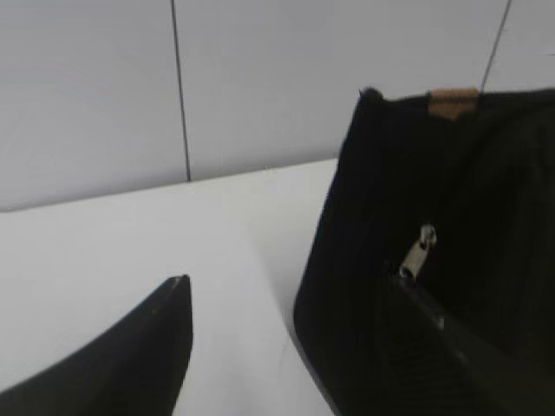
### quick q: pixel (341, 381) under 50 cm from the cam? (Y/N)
Y.

